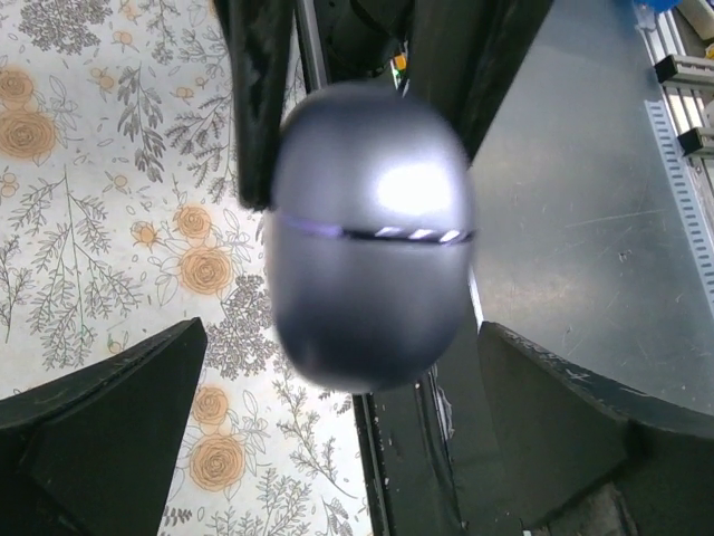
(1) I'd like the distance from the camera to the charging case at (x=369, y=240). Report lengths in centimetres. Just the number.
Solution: 5.6
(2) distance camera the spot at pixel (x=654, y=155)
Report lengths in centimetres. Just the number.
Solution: 62.9
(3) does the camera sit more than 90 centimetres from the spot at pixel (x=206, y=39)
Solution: no
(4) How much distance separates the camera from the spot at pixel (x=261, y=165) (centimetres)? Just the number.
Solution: 7.7
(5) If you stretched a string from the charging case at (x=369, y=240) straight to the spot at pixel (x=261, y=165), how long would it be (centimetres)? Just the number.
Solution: 3.0
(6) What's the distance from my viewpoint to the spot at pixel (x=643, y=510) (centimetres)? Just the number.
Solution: 6.7
